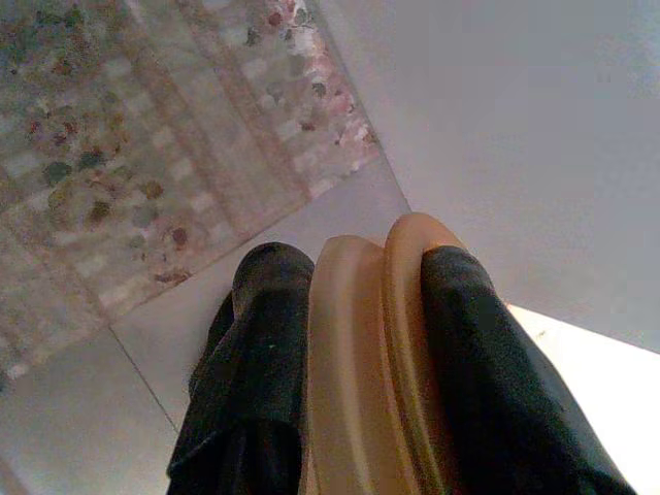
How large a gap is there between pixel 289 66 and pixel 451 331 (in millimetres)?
632

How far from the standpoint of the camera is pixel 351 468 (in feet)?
0.196

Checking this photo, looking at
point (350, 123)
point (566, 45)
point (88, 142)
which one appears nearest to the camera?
point (566, 45)

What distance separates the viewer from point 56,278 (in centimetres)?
58.3

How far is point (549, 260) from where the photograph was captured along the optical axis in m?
0.417

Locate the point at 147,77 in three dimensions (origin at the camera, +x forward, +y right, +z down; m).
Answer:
(0.577, -0.258, -0.239)

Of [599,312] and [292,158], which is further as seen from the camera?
[292,158]

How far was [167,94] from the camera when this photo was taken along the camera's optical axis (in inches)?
23.05

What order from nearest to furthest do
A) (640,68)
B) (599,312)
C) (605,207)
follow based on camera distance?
(640,68), (605,207), (599,312)

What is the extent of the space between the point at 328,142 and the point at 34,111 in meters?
0.403

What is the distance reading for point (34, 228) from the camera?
567mm

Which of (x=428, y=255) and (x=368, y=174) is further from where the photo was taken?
(x=368, y=174)

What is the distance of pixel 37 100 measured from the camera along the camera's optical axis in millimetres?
547

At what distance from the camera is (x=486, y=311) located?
6.4 cm

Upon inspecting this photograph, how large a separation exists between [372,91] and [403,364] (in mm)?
589

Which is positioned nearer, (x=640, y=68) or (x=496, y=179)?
(x=640, y=68)

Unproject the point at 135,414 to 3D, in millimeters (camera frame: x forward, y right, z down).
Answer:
(633, -302, 252)

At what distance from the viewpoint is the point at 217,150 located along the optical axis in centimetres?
61.3

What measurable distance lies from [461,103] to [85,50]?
497mm

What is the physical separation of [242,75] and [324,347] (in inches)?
24.24

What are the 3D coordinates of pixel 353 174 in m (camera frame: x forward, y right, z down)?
(0.669, 0.032, -0.119)

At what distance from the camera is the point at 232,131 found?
0.615 meters

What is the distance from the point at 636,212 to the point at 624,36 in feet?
0.399
